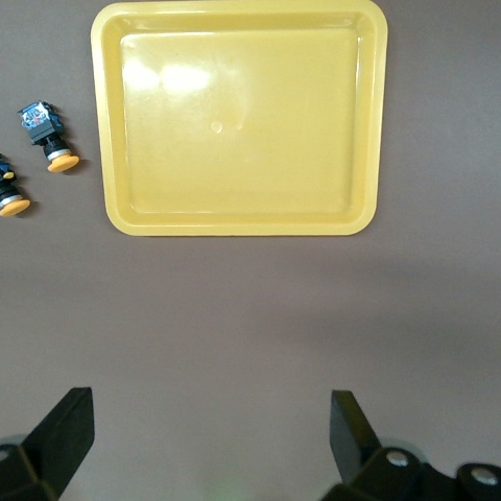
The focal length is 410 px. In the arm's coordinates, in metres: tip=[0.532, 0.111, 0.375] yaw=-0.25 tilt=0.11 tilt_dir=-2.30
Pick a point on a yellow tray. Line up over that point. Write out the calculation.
Yellow tray: at (241, 104)
Where the gripper would land: (245, 237)
Error right in the picture ~ -0.002 m
Error up in the picture ~ 0.166 m
Picture right, in the arm's axes = (cos(yaw), sin(yaw)) = (cos(-0.25), sin(-0.25)) = (0.969, -0.247)
Picture up, in the arm's axes = (-sin(yaw), cos(yaw)) = (0.247, 0.969)
Move = error right * picture right + error up * picture up = -0.002 * (0.969, -0.247) + 0.166 * (0.247, 0.969) = (0.039, 0.161) m
Target = tip + move = (0.532, 0.111) + (0.039, 0.161) = (0.571, 0.272) m
Distance to move = sqrt(0.039**2 + 0.161**2) = 0.166 m
Lined up already (within 0.02 m)? 0.166 >= 0.02, so no
